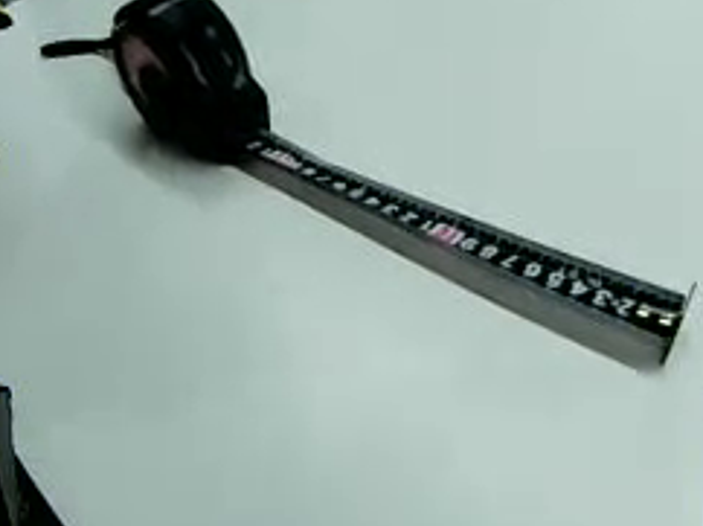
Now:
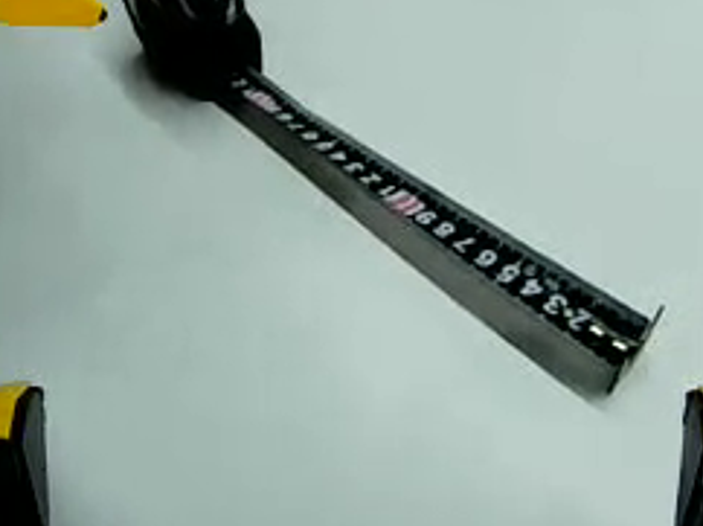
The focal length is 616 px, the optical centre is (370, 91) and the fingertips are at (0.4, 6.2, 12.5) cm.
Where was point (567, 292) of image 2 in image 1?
[610, 286]
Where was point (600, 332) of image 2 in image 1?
[646, 313]
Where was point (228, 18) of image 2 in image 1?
[236, 84]
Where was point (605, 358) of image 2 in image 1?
[657, 334]
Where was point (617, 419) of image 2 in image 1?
[669, 386]
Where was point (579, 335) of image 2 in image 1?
[630, 319]
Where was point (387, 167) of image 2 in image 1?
[421, 204]
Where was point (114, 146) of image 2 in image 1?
[134, 216]
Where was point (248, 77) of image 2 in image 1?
[261, 138]
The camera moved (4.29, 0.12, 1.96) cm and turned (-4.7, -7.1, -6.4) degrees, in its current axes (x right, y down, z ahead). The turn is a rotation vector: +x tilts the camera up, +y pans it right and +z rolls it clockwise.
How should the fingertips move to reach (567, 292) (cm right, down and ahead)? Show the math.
In image 1: (610, 286)
Lens distortion: large, but it has little effect on this depth
Corrected for the turn = (610, 286) rotated by (4.7, 7.1, 6.4) degrees = (674, 271)
Disparity in x = 674 − 567 = 107 px
Pixels from centre = 674 − 370 = 304 px
Depth = (focal length × move right − pixels from centre × move ahead) ÷ disparity = (616 × 4.29 − 304 × 1.96) ÷ 107 = (2642.64 − 595.84) ÷ 107 = 2046.8 ÷ 107 = 19.1 cm
Right of the camera ≈ 6.6 cm
Down from the camera ≈ 6.7 cm
From the fingertips = (right, down, depth) − fingertips = (6.6, 6.7, 19.1) − (0.4, 6.2, 12.5) = (6.2, 0.5, 6.6) cm
Would closing now pinch that exact spot? no
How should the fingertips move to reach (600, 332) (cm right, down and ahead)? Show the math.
In image 1: (646, 313)
Lens distortion: too large to triangulate
Estimated depth ≈ 17.1 cm
Right of the camera ≈ 7.1 cm
Down from the camera ≈ 7.5 cm
From the fingertips = (right, down, depth) − fingertips = (7.1, 7.5, 17.1) − (0.4, 6.2, 12.5) = (6.7, 1.3, 4.6) cm
Would closing now pinch that exact spot? no
